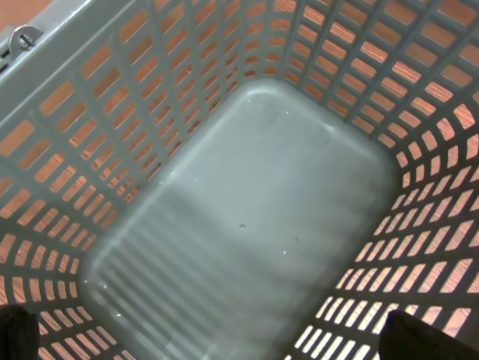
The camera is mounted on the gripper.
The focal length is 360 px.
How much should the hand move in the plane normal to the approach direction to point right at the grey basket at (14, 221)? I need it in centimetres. left: 12.5, down: 4.5
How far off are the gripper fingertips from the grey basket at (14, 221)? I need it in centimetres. 19.0
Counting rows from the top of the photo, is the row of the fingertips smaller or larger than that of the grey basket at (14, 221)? larger
